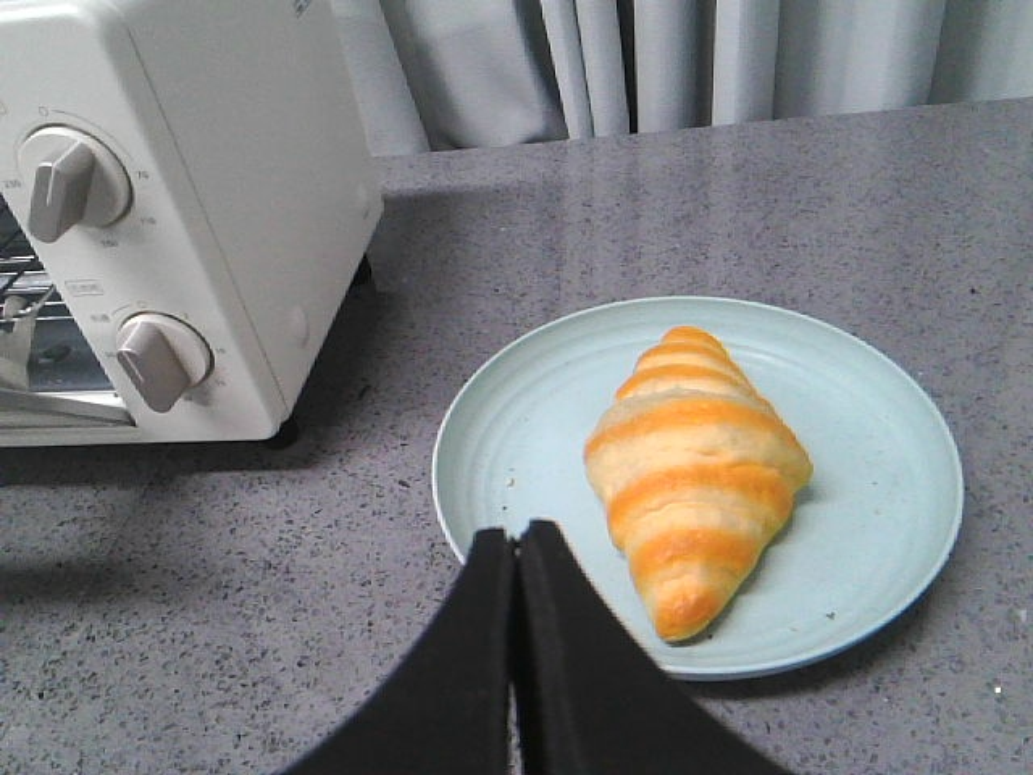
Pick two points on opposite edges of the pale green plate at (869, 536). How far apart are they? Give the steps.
True span ≈ 19.7 cm
Edges: (493, 359), (923, 592)
Span in pixels = √((923 − 493)² + (592 − 359)²) = 489 px
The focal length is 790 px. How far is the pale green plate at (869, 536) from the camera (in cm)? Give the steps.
Depth = focal length × true span / span in pixels = 790 × 19.7 / 489 = 31.8 cm
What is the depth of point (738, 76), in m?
0.585
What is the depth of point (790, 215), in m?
0.486
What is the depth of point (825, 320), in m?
0.402
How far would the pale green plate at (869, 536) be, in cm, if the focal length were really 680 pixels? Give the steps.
Depth = focal length × true span / span in pixels = 680 × 19.7 / 489 = 27.4 cm
